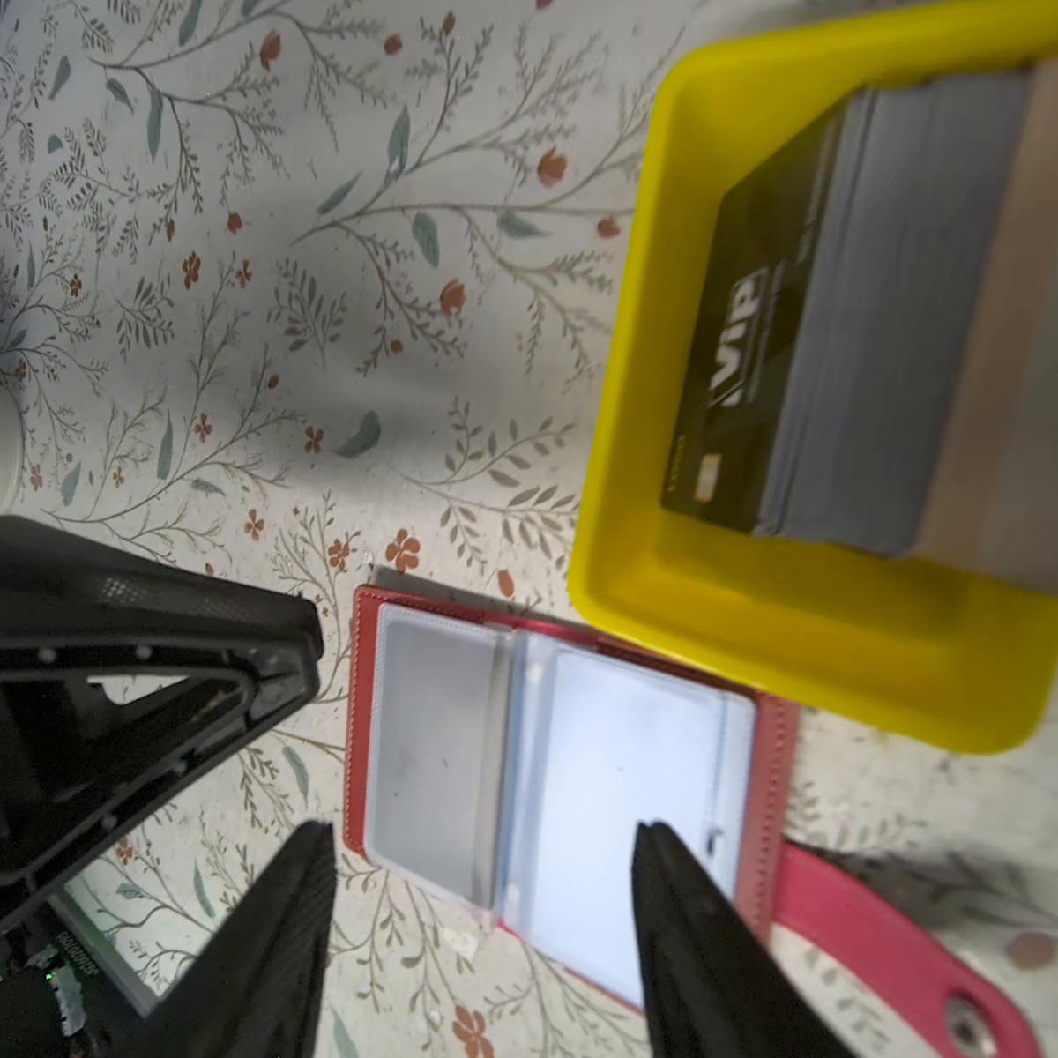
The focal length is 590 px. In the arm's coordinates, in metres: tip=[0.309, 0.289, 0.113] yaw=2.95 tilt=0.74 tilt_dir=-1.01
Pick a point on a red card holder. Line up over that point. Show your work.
Red card holder: pixel (782, 733)
Spot straight below the gripper: (660, 723)
Error right in the picture ≈ 0.031 m
Error up in the picture ≈ 0.001 m
Picture right, in the arm's axes = (cos(yaw), sin(yaw)) = (cos(2.95), sin(2.95)) = (-0.982, 0.190)
Picture up, in the arm's axes = (-sin(yaw), cos(yaw)) = (-0.190, -0.982)
Move = error right × picture right + error up × picture up = 0.031 × (-0.982, 0.190) + 0.001 × (-0.190, -0.982) = (-0.031, 0.005) m
New position = tip + move = (0.309, 0.289) + (-0.031, 0.005) = (0.278, 0.294) m
Length of the move = √((-0.031)² + 0.005²) = 0.031 m
Lined up already (within 0.02 m)? 0.031 ≥ 0.02, so no
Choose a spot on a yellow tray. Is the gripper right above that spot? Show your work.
Yellow tray: pixel (917, 648)
Spot straight below the gripper: (660, 723)
Error right in the picture ≈ 0.061 m
Error up in the picture ≈ 0.025 m
Picture right, in the arm's axes = (cos(yaw), sin(yaw)) = (cos(2.95), sin(2.95)) = (-0.982, 0.190)
Picture up, in the arm's axes = (-sin(yaw), cos(yaw)) = (-0.190, -0.982)
Move = error right × picture right + error up × picture up = 0.061 × (-0.982, 0.190) + 0.025 × (-0.190, -0.982) = (-0.065, -0.013) m
New position = tip + move = (0.309, 0.289) + (-0.065, -0.013) = (0.244, 0.276) m
Length of the move = √((-0.065)² + (-0.013)²) = 0.066 m
Lined up (within 0.02 m)? 0.066 ≥ 0.02, so no
